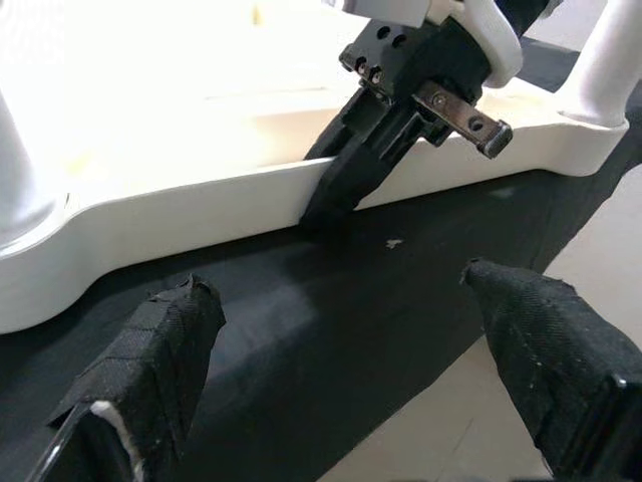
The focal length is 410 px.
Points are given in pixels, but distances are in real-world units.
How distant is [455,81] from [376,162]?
0.154 ft

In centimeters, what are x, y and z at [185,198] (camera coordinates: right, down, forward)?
(-5.6, -1.7, 17.1)

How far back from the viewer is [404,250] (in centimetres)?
22.4

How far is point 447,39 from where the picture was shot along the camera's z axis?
0.518ft

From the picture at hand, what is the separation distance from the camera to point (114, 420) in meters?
0.06

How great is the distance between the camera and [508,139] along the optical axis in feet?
0.49

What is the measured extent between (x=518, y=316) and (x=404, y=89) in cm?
11.2

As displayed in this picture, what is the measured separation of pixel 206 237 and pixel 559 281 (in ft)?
0.49

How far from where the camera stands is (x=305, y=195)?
0.679 feet

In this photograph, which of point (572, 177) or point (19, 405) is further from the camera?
point (572, 177)

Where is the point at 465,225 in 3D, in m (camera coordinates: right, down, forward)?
(0.089, -0.008, 0.253)

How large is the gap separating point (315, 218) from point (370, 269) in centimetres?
3.8

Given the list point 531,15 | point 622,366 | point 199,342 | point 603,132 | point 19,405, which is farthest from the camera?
point 603,132

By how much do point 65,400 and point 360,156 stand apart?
15.1 centimetres

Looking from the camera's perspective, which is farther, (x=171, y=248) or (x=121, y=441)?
(x=171, y=248)

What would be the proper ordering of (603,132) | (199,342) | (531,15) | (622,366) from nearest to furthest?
(622,366) < (199,342) < (531,15) < (603,132)

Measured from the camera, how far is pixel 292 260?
20.2cm

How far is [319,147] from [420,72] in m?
0.07

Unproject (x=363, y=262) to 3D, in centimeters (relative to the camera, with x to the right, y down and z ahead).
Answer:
(2.2, 1.2, 21.1)

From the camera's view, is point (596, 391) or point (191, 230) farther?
point (191, 230)

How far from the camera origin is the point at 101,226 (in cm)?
15.8

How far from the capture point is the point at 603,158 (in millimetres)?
322

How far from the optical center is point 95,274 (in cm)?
17.0
